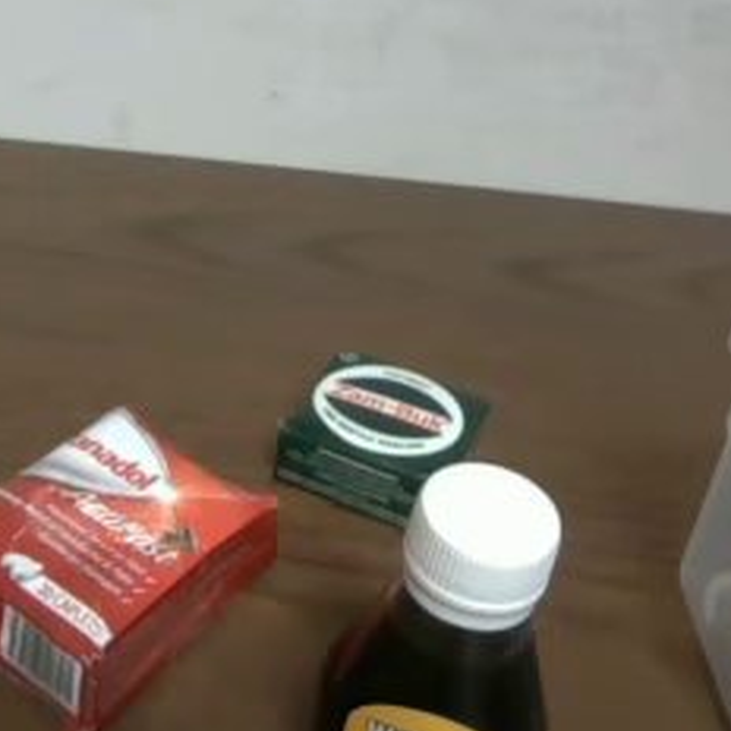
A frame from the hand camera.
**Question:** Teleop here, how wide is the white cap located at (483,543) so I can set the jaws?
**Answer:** 2.8 cm

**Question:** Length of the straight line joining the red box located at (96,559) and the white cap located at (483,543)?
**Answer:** 12.6 cm

